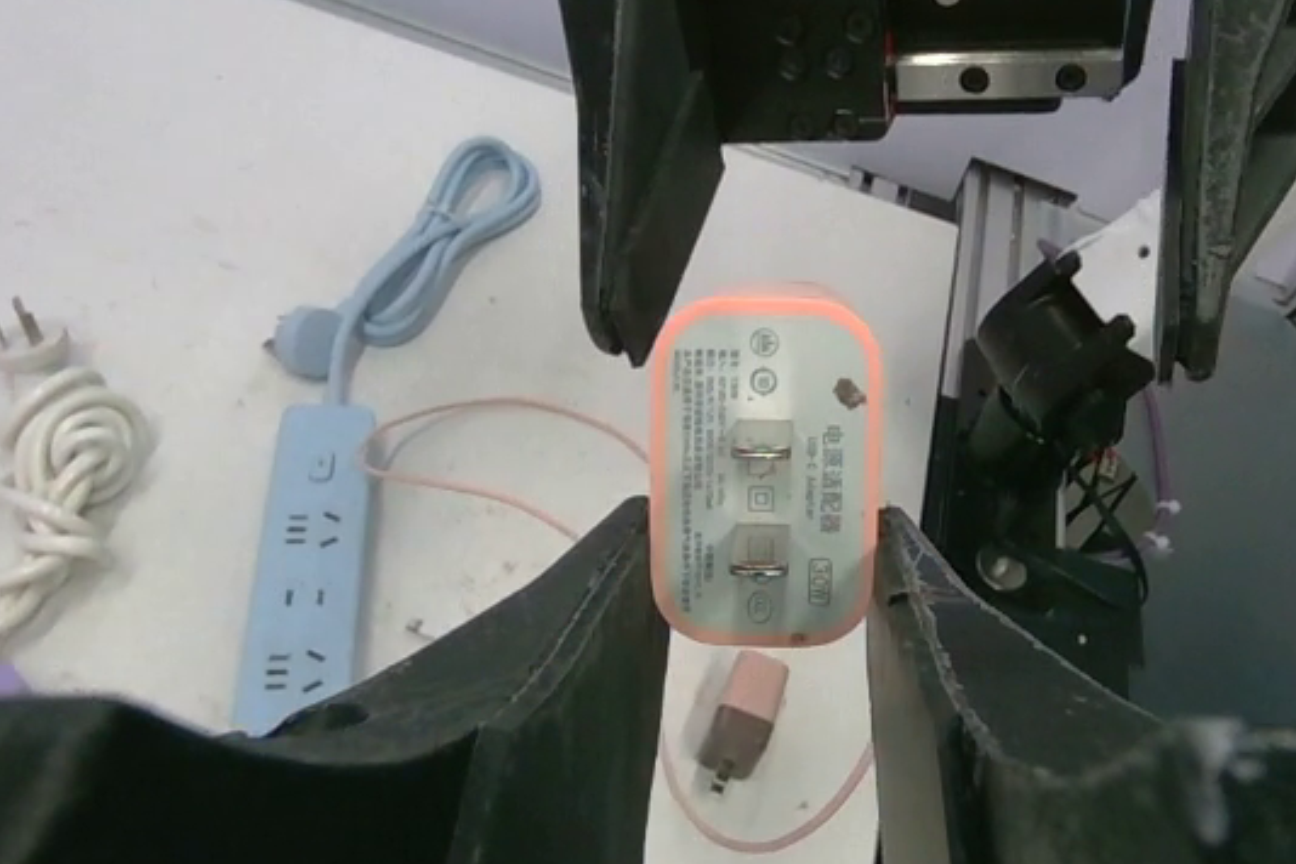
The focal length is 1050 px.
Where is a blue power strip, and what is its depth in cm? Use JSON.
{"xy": [307, 569], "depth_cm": 46.9}
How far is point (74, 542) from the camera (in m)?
0.437
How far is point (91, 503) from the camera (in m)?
0.479
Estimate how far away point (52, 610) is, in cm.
45.4
